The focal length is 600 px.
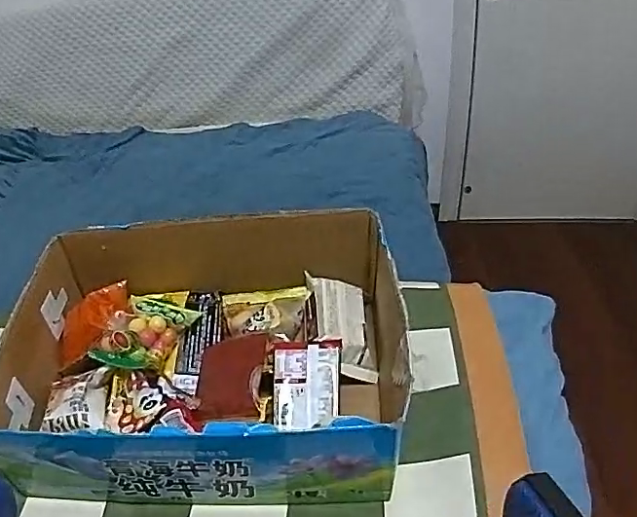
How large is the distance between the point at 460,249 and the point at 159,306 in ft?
5.239

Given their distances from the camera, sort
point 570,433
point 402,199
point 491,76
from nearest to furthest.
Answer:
1. point 570,433
2. point 402,199
3. point 491,76

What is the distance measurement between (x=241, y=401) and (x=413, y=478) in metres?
0.155

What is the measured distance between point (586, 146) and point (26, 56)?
186.9 centimetres

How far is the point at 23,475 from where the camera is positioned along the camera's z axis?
437 mm

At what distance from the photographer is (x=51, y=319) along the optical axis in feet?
1.824

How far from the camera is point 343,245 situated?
1.954 ft

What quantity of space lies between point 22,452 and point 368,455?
0.265 metres

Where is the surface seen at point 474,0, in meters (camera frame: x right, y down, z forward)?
(0.479, -0.773, 1.655)

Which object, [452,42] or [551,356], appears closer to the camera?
[551,356]

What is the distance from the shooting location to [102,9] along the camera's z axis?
155.8cm

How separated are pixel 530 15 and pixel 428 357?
1511 mm

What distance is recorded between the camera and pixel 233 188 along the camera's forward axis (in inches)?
57.97

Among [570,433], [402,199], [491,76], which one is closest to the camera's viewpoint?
[570,433]

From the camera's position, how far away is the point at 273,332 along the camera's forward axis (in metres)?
0.531

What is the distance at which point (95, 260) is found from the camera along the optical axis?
60.0 cm

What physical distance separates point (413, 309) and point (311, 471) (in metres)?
0.244

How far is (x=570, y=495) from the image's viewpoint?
449 mm

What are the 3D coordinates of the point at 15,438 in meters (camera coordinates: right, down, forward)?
(-0.226, 0.134, 0.398)

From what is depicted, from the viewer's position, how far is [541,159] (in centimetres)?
199.9

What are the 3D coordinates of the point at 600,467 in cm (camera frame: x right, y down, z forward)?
(72.7, 51.2, 134.6)

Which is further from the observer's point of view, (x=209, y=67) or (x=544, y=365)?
(x=209, y=67)

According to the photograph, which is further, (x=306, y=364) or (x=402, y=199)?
(x=402, y=199)
